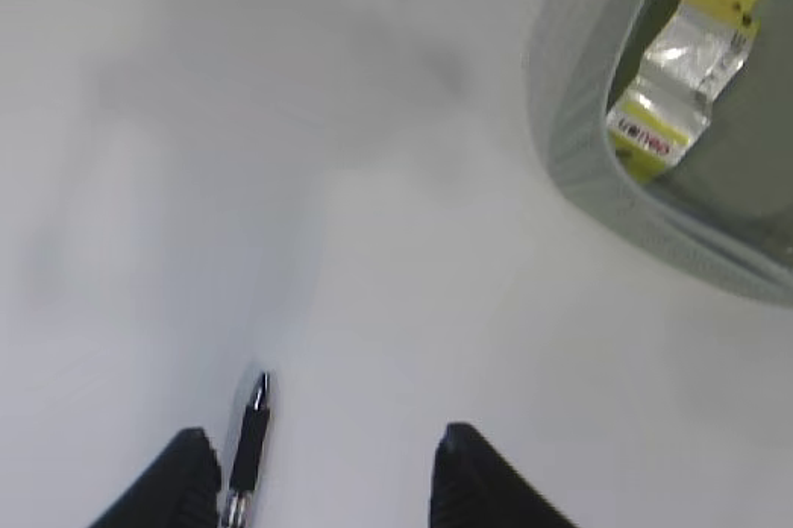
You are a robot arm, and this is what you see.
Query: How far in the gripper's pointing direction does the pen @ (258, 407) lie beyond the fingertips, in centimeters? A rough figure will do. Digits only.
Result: 18
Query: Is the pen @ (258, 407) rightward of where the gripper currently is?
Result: No
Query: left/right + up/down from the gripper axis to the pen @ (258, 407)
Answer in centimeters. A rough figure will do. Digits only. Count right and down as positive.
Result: -2, 11
